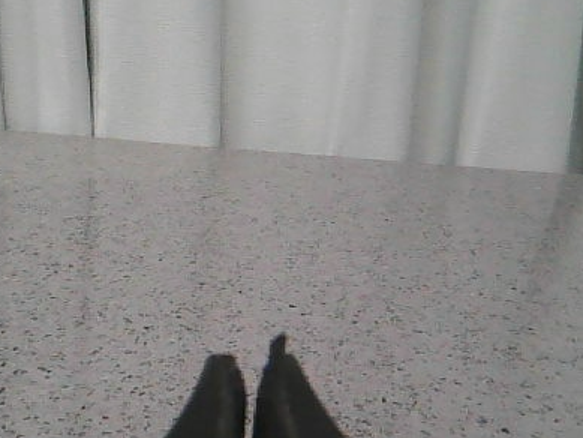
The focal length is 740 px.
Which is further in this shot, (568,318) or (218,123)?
(218,123)

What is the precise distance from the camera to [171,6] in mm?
567

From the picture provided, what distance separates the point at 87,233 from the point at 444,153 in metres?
0.339

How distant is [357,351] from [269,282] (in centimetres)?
7.4

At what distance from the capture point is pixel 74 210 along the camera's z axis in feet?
1.493

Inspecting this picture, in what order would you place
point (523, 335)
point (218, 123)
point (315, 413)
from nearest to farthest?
1. point (315, 413)
2. point (523, 335)
3. point (218, 123)

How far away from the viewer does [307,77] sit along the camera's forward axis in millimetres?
611

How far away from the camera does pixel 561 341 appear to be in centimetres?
36.1

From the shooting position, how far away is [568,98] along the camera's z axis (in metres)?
0.628

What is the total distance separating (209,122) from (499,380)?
0.357m

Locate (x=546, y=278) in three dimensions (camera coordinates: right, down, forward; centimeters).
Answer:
(14.3, 3.3, 42.7)

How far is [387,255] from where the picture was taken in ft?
1.431

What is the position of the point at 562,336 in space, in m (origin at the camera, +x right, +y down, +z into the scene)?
(0.130, 0.056, 0.365)

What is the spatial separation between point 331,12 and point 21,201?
28.5cm

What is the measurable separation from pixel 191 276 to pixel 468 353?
0.142m

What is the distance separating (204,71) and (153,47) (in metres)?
0.044

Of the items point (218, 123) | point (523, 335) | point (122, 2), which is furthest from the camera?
point (218, 123)

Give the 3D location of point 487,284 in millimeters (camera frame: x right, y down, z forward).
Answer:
(107, 35, 412)

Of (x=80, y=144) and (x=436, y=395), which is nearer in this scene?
(x=436, y=395)

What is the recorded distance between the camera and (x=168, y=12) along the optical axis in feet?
1.865

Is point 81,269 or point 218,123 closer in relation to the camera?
point 81,269

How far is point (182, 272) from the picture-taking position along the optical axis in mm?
389

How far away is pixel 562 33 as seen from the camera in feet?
1.991
